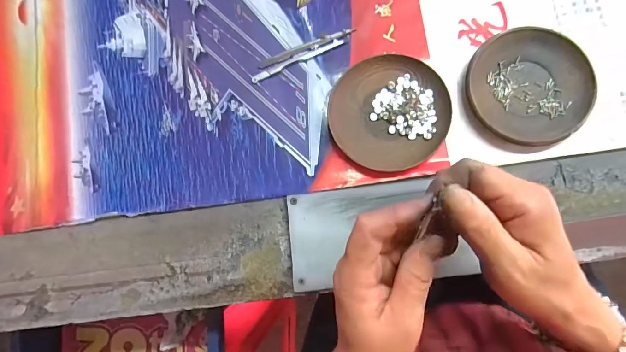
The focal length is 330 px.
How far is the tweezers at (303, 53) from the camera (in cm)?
35.5
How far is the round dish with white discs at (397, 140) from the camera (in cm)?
33.5
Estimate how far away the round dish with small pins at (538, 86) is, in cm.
32.5
